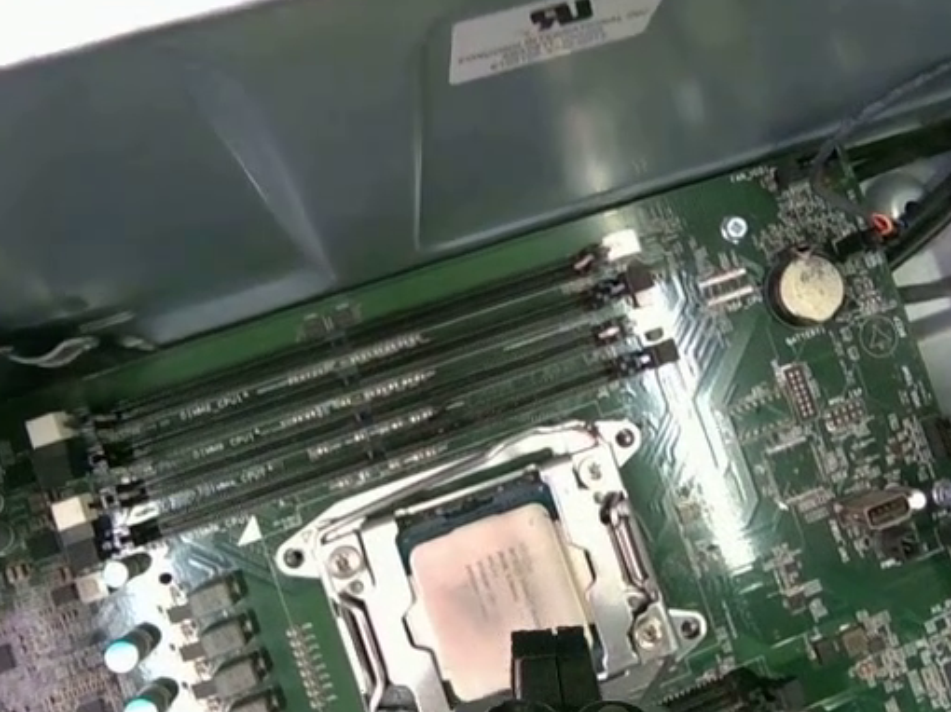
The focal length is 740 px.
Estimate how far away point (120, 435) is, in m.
0.185
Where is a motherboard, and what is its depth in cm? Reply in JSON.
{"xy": [647, 424], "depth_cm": 20.8}
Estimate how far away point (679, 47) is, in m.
0.118
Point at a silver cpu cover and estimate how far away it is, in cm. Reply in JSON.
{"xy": [452, 558], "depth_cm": 19.1}
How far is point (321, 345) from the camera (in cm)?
19.7
